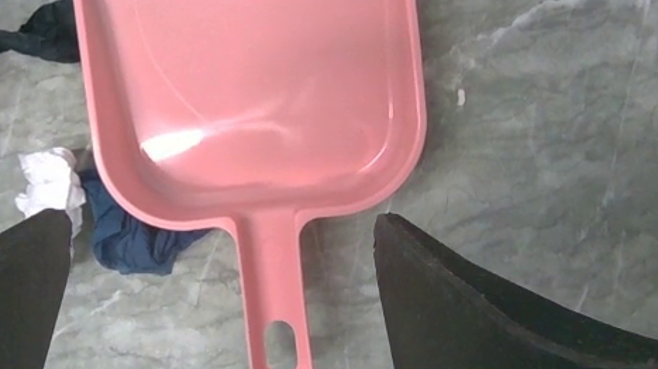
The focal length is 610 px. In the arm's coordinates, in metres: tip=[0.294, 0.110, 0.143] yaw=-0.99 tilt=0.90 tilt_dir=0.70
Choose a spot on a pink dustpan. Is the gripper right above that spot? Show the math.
Pink dustpan: pixel (254, 66)
Spot straight below the gripper: (271, 195)
Offset right in the picture ~ -0.008 m
Offset up in the picture ~ 0.057 m
Picture right, in the arm's axes = (cos(yaw), sin(yaw)) = (cos(-0.99), sin(-0.99)) = (0.549, -0.836)
Picture up, in the arm's axes = (-sin(yaw), cos(yaw)) = (0.836, 0.549)
Move = offset right * picture right + offset up * picture up = -0.008 * (0.549, -0.836) + 0.057 * (0.836, 0.549) = (0.043, 0.038) m
New position = tip + move = (0.294, 0.110) + (0.043, 0.038) = (0.337, 0.148) m
Distance to move = sqrt(0.043**2 + 0.038**2) = 0.057 m
Lined up (within 0.02 m)? 0.057 >= 0.02, so no
